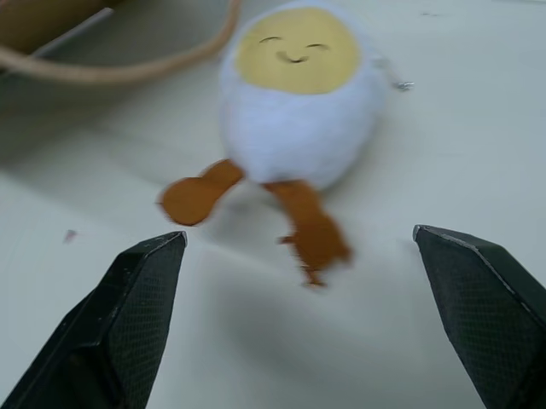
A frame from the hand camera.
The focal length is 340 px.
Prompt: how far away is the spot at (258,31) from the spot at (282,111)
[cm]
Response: My estimate is 4.4 cm.

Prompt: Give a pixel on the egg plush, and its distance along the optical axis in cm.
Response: (294,95), 12.1 cm

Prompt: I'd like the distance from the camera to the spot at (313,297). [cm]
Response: 11.3 cm, roughly.

